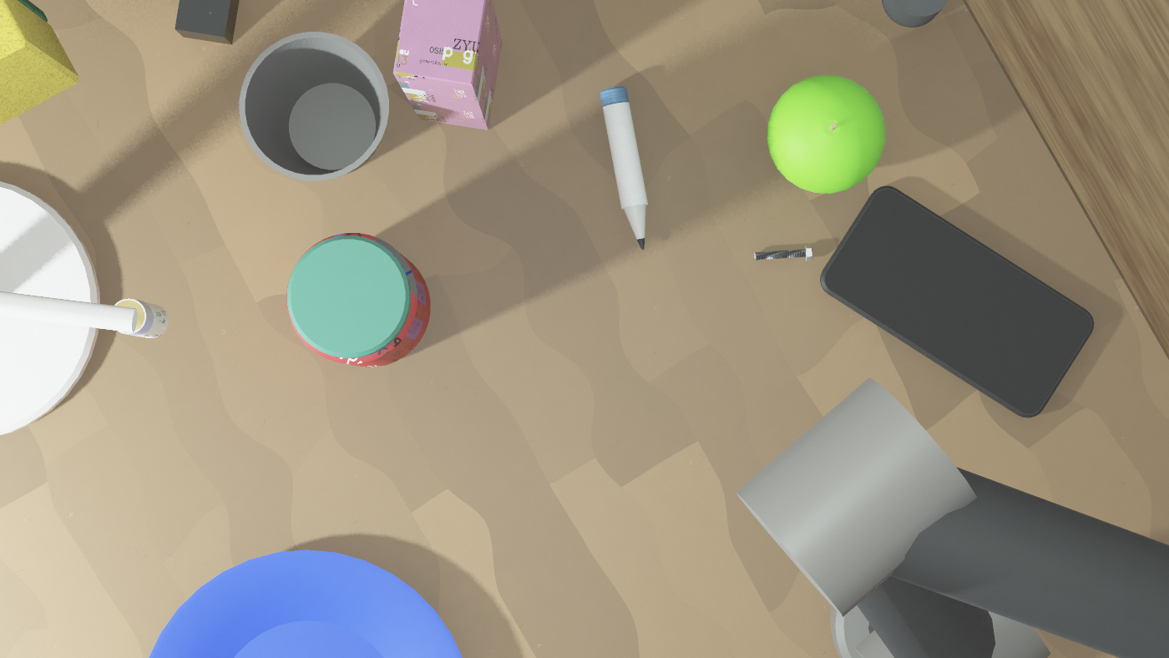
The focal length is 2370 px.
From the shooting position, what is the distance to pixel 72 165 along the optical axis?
1303 mm

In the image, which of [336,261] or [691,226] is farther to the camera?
[691,226]

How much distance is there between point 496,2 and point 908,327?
287 millimetres

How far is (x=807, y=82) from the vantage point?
1.26 m

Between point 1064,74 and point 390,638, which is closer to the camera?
point 390,638

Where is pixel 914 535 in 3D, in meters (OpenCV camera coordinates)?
(0.125, 0.078, 0.896)

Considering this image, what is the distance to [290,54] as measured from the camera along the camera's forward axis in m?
1.23

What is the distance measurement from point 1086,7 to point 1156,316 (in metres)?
0.26

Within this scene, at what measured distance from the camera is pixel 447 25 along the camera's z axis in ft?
3.68

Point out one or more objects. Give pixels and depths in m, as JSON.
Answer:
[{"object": "marker", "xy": [625, 159], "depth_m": 1.288}, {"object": "phone", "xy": [957, 301], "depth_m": 1.292}]

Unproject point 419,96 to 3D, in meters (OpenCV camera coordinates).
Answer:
(-0.083, -0.117, 1.198)

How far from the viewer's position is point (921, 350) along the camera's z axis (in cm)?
129.2

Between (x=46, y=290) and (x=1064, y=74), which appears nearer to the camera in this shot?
(x=46, y=290)

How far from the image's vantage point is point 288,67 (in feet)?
4.10

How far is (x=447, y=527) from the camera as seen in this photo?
1.30m

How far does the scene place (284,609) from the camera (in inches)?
50.69

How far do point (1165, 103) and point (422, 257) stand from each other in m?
0.89
